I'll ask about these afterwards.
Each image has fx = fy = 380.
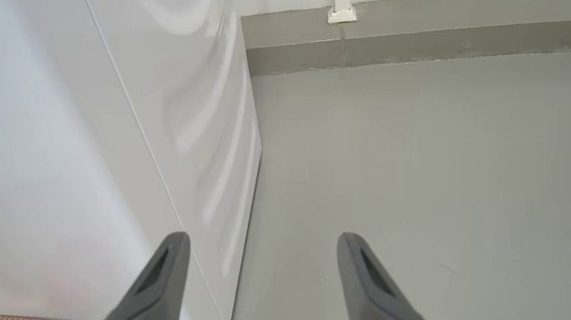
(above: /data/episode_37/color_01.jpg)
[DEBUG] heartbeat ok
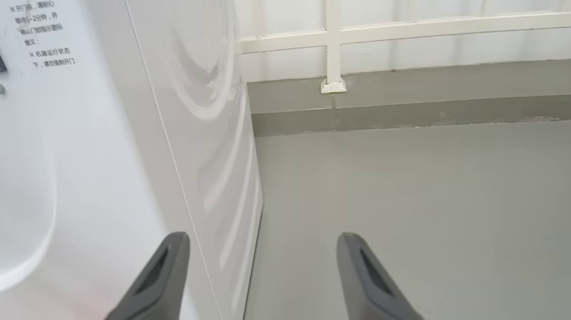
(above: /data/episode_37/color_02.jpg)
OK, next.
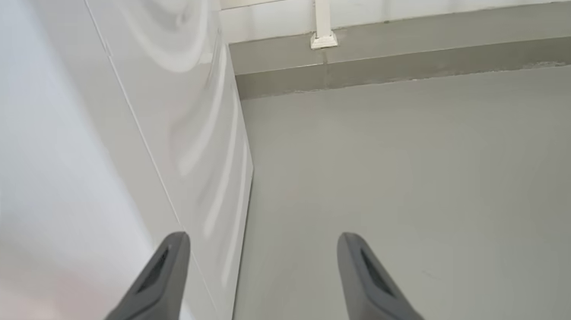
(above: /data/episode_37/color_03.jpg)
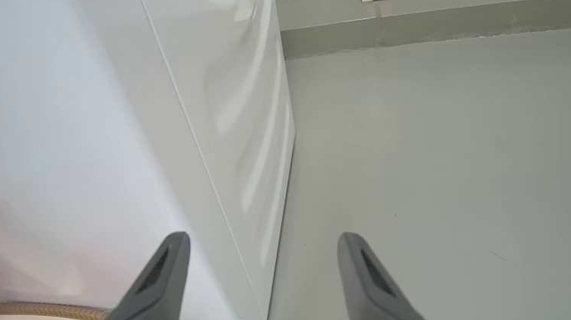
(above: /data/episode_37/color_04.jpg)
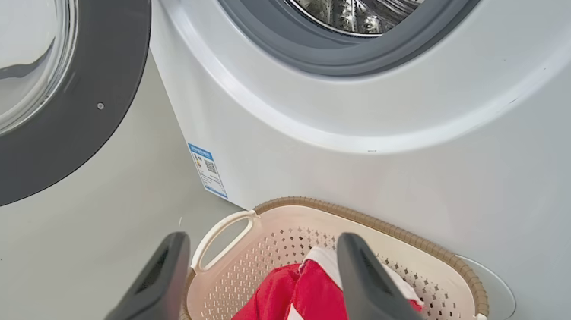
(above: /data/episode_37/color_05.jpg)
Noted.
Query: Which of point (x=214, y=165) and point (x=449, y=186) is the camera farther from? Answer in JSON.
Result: {"answer": "point (x=214, y=165)"}
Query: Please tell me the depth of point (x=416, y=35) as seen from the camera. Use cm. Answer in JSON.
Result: {"answer_cm": 32.5}
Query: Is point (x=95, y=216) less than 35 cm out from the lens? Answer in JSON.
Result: {"answer": false}
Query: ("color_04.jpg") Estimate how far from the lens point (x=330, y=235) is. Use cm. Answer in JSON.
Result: {"answer_cm": 52.1}
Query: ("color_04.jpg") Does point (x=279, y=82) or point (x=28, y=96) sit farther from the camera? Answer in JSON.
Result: {"answer": "point (x=279, y=82)"}
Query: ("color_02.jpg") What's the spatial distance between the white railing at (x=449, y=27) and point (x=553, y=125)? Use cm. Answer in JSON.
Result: {"answer_cm": 35.6}
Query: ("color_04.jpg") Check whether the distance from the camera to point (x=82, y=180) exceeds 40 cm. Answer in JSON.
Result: {"answer": false}
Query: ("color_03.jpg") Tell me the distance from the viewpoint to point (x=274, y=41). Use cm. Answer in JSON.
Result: {"answer_cm": 113.6}
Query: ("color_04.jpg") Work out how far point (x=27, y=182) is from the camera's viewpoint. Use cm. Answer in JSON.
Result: {"answer_cm": 22.2}
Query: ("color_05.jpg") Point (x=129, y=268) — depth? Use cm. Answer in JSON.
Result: {"answer_cm": 62.9}
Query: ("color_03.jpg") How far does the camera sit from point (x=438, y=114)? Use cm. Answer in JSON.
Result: {"answer_cm": 83.0}
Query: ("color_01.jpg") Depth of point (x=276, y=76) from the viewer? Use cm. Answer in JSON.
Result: {"answer_cm": 93.4}
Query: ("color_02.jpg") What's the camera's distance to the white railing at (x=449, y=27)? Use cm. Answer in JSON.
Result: {"answer_cm": 106.2}
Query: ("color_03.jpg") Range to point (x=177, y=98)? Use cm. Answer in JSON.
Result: {"answer_cm": 36.0}
